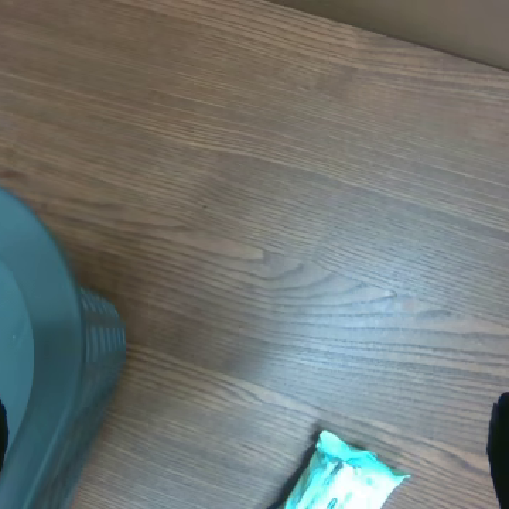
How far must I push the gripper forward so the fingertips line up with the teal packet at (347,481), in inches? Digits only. 7.6
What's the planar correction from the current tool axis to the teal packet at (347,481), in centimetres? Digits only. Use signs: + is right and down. [9.0, 26.9]
